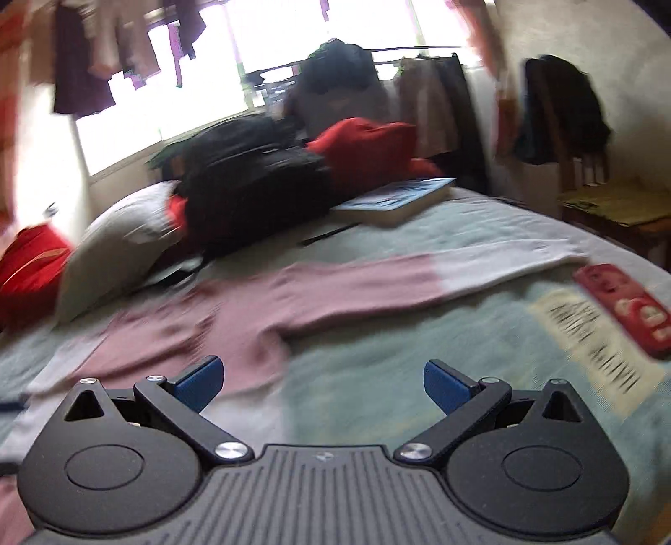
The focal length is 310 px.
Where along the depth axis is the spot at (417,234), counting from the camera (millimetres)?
493
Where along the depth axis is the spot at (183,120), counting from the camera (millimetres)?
2110
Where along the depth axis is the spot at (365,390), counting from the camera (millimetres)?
229
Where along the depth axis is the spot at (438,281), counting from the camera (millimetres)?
331
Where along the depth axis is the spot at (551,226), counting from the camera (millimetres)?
408
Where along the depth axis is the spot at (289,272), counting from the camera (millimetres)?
424
